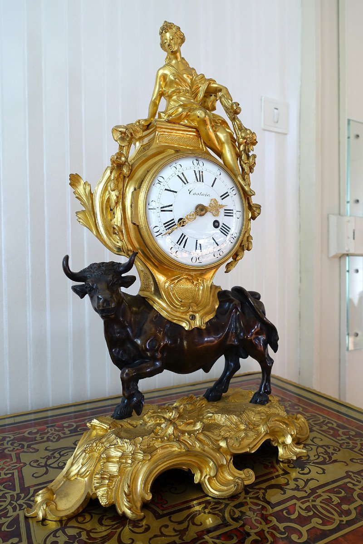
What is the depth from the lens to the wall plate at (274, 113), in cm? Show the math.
Edge pixels: (274, 99), (275, 132)
Real size across the view ≈ 12.2 cm
Size in pixels = √((275 − 274)² + (132 − 99)²) = 33 px
Focal length ≈ 410 px
Depth = focal length × real size / size in pixels = 410 × 12.2 / 33 = 151.6 cm
